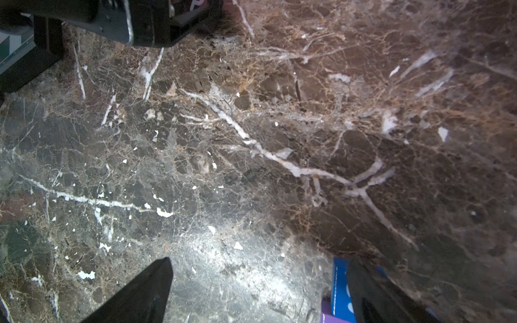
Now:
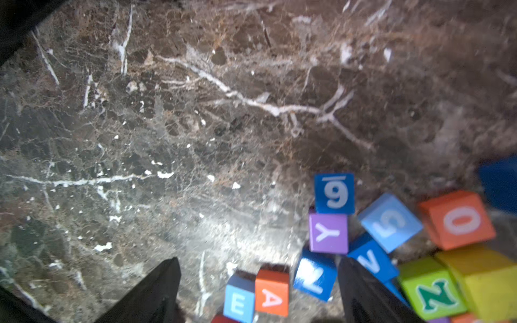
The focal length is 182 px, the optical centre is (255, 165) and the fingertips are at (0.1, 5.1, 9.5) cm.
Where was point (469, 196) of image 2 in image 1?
out of view
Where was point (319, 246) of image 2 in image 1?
out of view
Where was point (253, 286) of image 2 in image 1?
out of view
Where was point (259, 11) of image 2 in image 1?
[293, 62]
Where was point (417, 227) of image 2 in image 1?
out of view
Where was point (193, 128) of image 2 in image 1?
[203, 170]
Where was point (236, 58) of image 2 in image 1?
[260, 106]
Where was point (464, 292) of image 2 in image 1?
out of view
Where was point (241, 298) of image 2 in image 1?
out of view
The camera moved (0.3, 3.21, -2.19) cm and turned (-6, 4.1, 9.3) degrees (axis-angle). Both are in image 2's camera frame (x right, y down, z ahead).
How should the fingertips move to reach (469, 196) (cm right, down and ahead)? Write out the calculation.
Match in image 1: out of view, so can't triangulate
Estimated depth ≈ 12.7 cm
Right of the camera ≈ 15.0 cm
Down from the camera ≈ 2.0 cm
Offset = (right, down, depth) - fingertips = (15.0, 2.0, 12.7) - (0.1, 5.1, 9.5) = (14.9, -3.1, 3.2) cm
Would closing now pinch that exact spot? no
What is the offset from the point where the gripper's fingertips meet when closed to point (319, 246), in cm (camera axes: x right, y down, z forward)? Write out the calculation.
Match in image 1: out of view, so can't triangulate
Estimated depth ≈ 15.2 cm
Right of the camera ≈ 5.3 cm
Down from the camera ≈ 6.3 cm
Offset = (right, down, depth) - fingertips = (5.3, 6.3, 15.2) - (0.1, 5.1, 9.5) = (5.2, 1.2, 5.7) cm
Would closing now pinch that exact spot? no
